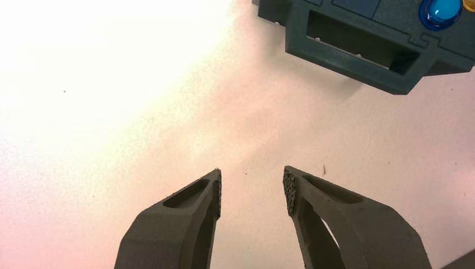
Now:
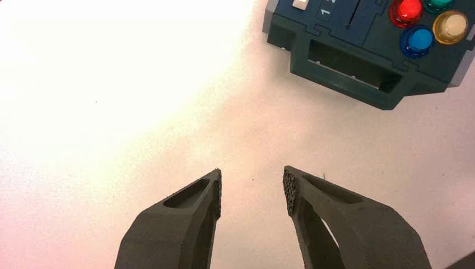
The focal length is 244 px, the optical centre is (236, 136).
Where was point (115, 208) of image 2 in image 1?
[96, 208]
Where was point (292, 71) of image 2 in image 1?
[287, 50]
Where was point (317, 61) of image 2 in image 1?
[317, 38]
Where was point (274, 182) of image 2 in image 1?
[271, 176]
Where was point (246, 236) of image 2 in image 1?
[240, 234]
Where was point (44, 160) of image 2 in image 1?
[13, 158]
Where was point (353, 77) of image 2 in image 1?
[359, 55]
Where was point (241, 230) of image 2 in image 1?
[234, 228]
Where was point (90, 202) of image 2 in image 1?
[69, 202]
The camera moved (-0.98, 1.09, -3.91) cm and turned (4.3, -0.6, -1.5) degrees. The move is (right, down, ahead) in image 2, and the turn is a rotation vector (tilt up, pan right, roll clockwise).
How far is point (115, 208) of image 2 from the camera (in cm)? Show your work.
Same point in image 1: (96, 208)
Lens distortion: small
Corrected for the turn = (96, 208) rotated by (-4.3, 0.6, 1.5) degrees = (94, 224)
Disparity in x = 94 - 115 = -21 px
Pixels from centre = 94 - 236 = -142 px
Depth = (focal length · move right - pixels from centre · move ahead) / disparity = (244 · (-0.98) - (-142) · (-3.91)) / (-21) = (-239.12 - 555.22) / (-21) = -794.34 / (-21) = 37.8 cm
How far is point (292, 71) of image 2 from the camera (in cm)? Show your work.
Same point in image 1: (287, 50)
Lens distortion: small
Corrected for the turn = (287, 50) rotated by (-4.3, 0.6, 1.5) degrees = (290, 71)
Disparity in x = 290 - 292 = -2 px, too small to triangulate
Estimated depth ≈ 26.4 cm
